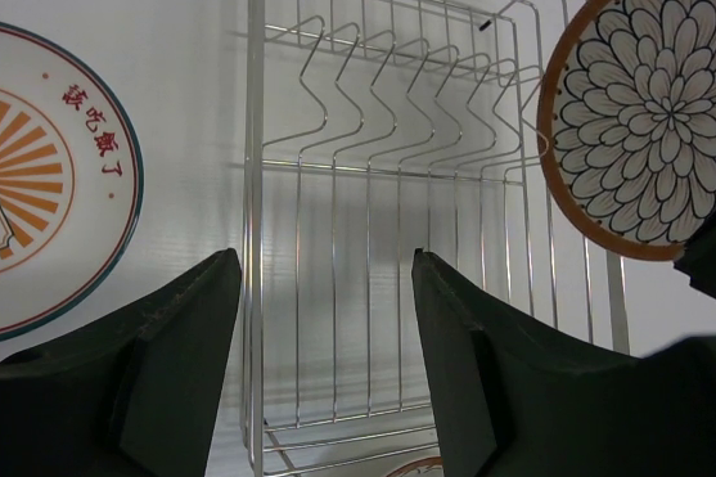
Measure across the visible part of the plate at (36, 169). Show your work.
Physical size: about 19.2 cm
Edge pixels: (35, 35), (35, 327)
Size in pixels = 327 - 35 = 292 px
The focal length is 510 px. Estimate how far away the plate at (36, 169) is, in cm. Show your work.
Distance from the camera = focal length * physical size / size in pixels = 510 * 19.2 / 292 = 33.5 cm
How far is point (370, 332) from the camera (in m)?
0.417
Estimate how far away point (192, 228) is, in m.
0.366
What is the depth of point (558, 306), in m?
0.516
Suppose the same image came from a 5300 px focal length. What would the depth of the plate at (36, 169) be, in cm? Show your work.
Distance from the camera = focal length * physical size / size in pixels = 5300 * 19.2 / 292 = 348.5 cm
